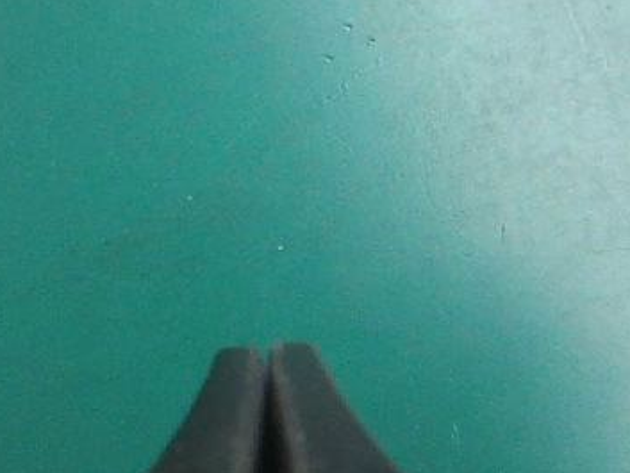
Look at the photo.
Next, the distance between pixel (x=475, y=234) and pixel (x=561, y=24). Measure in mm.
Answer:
approx 78 millimetres
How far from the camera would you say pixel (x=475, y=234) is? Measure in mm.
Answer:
The camera is 309 millimetres from pixel (x=475, y=234).
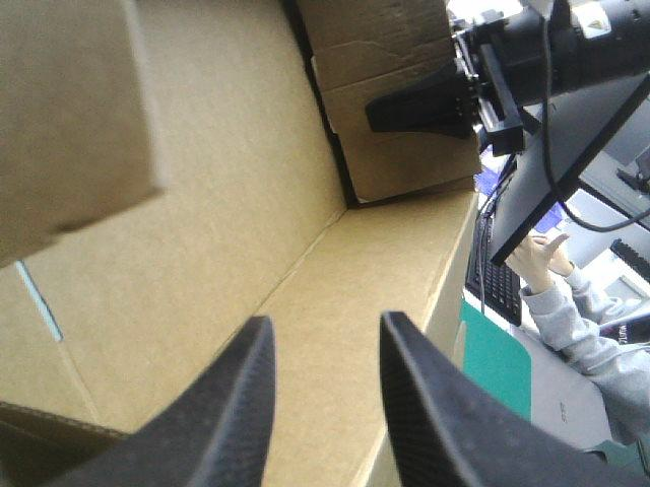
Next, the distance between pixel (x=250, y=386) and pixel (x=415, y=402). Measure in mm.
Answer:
approx 29 millimetres
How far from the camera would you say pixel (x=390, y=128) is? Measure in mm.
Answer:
The camera is 376 millimetres from pixel (x=390, y=128).
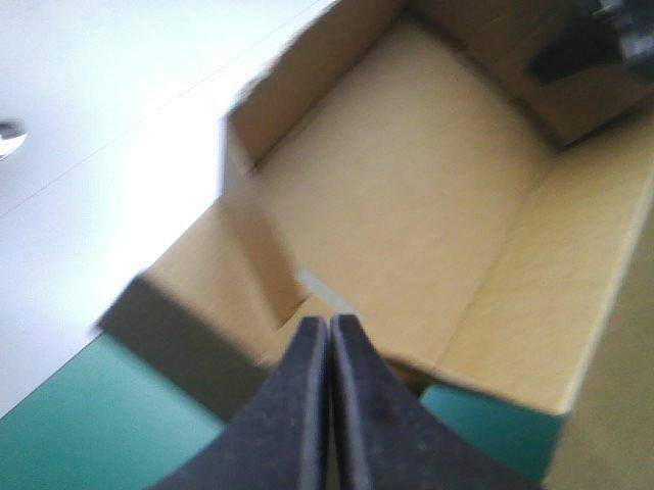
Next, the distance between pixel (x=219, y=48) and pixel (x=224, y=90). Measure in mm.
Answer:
approx 80 millimetres
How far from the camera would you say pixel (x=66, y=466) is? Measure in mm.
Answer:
The camera is 549 millimetres from pixel (x=66, y=466).
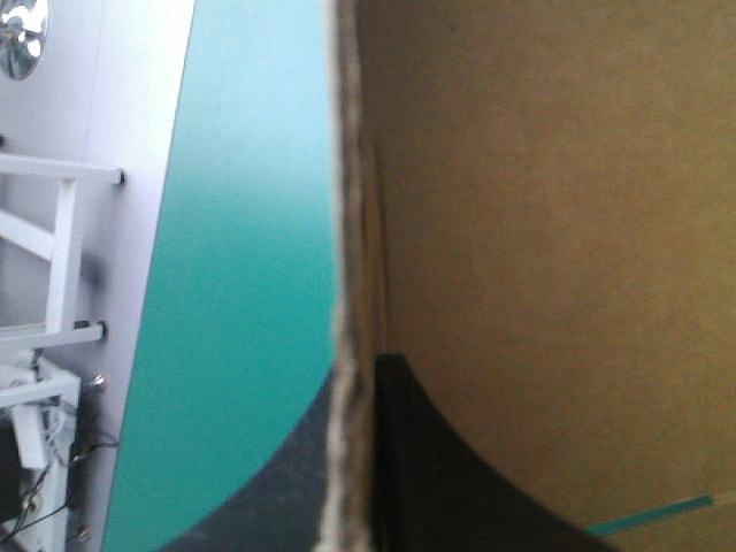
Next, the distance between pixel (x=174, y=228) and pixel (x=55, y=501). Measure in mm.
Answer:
approx 1924 millimetres
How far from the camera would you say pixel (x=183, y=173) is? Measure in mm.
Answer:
The camera is 503 millimetres from pixel (x=183, y=173).
